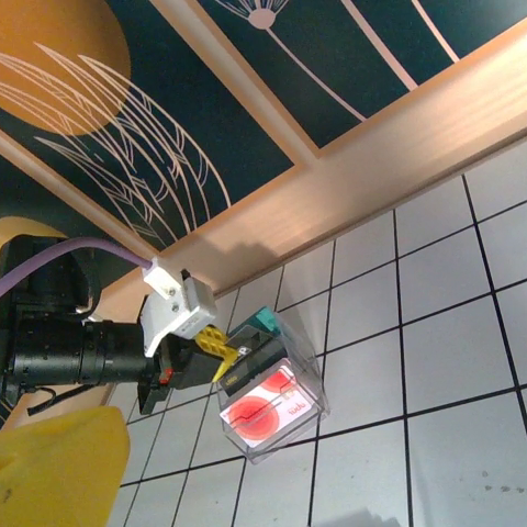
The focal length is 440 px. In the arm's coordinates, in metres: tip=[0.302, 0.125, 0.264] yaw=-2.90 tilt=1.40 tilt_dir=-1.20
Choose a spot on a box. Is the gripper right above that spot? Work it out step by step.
Box: pixel (320, 399)
Going straight down, the gripper lands: below the picture
Offset right in the picture ≈ -0.193 m
Offset up in the picture ≈ 0.213 m
Picture right, in the arm's axes = (cos(yaw), sin(yaw)) = (cos(-2.90), sin(-2.90)) = (-0.971, -0.239)
Picture up, in the arm's axes = (-sin(yaw), cos(yaw)) = (0.239, -0.971)
Move = offset right · picture right + offset up · picture up = -0.193 · (-0.971, -0.239) + 0.213 · (0.239, -0.971) = (0.238, -0.161) m
Goal = tip + move = (0.302, 0.125) + (0.238, -0.161) = (0.540, -0.036) m
Distance to move = √(0.238² + (-0.161)²) = 0.287 m
Lined up (within 0.02 m)? 0.287 ≥ 0.02, so no
